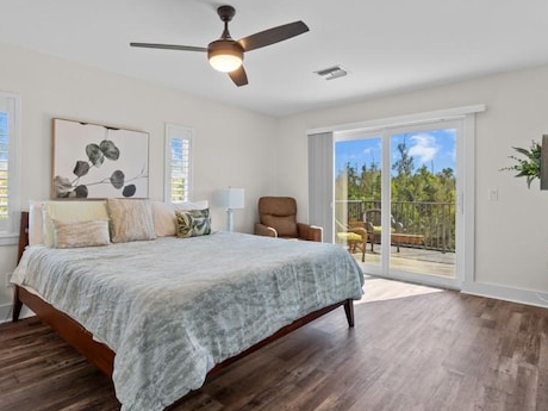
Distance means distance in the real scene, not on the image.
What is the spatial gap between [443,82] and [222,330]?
13.1ft

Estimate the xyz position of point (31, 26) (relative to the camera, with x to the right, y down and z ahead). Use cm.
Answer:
(-203, -149, 251)

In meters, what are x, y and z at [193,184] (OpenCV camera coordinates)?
(-1.13, -0.30, 4.48)

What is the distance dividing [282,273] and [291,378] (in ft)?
2.19

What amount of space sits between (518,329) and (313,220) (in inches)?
114

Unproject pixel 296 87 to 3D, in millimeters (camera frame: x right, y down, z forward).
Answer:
(265, -1527, 4255)

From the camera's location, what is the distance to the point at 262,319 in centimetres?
210

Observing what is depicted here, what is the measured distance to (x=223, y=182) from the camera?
16.3 feet

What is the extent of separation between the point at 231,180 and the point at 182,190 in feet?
3.16

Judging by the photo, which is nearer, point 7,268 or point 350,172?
point 7,268

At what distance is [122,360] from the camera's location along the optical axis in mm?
1487

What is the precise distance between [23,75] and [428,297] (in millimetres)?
4866

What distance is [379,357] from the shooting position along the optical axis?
101 inches

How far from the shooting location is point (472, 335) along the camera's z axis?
119 inches

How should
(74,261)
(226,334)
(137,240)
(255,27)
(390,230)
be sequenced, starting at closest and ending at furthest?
(226,334), (74,261), (255,27), (137,240), (390,230)

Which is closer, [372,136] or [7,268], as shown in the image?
[7,268]

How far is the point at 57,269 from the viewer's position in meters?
2.20

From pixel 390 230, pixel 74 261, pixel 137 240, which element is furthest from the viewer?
pixel 390 230

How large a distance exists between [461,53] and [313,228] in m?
2.73

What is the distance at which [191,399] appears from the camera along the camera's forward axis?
1936mm

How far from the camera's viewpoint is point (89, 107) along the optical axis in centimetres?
338

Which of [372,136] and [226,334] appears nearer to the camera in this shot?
[226,334]

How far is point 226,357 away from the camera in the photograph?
1848 mm
